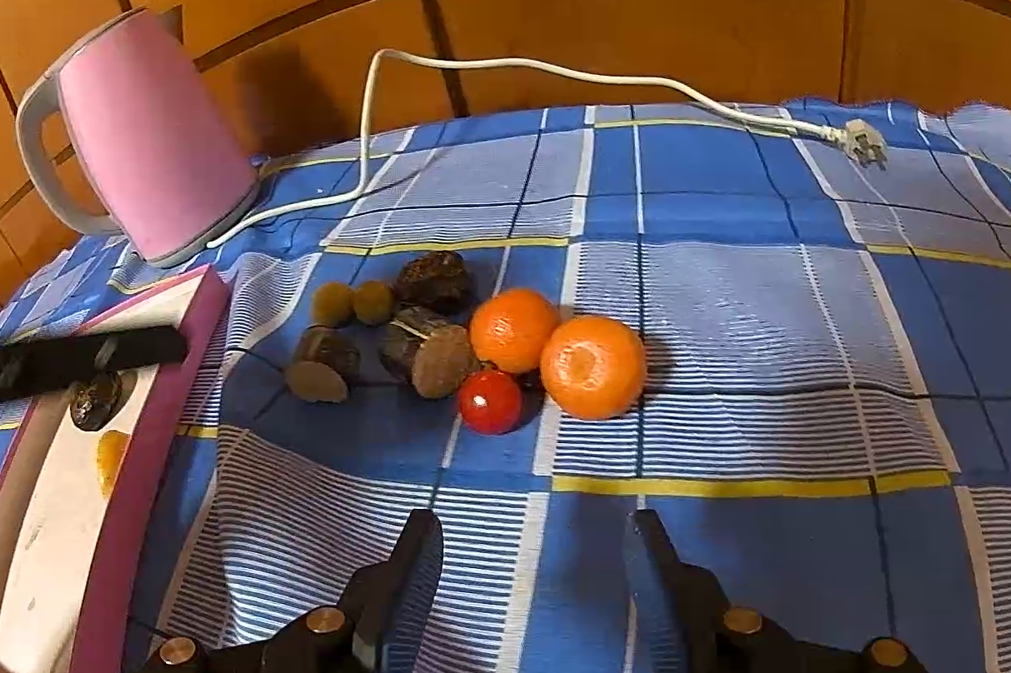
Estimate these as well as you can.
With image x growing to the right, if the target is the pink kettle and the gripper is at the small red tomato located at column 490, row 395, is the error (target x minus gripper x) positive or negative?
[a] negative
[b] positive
[a] negative
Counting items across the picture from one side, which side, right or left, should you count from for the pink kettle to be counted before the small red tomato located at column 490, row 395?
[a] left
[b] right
[a] left
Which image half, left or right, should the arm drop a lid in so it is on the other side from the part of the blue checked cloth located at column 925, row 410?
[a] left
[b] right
[a] left
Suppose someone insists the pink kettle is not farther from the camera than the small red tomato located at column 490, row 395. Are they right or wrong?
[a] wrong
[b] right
[a] wrong
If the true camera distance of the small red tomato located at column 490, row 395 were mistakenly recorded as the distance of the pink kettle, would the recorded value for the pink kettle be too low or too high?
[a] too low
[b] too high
[a] too low
